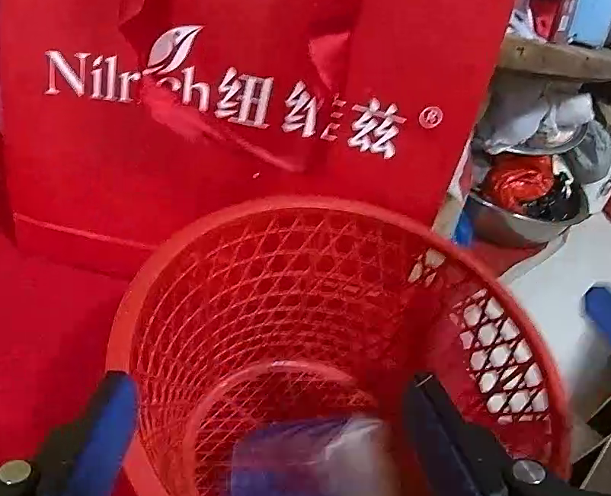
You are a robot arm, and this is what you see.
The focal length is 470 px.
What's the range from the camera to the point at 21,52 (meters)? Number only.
0.279
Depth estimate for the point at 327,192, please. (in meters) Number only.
0.335
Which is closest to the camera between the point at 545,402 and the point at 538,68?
point at 545,402
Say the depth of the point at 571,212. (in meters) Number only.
1.238
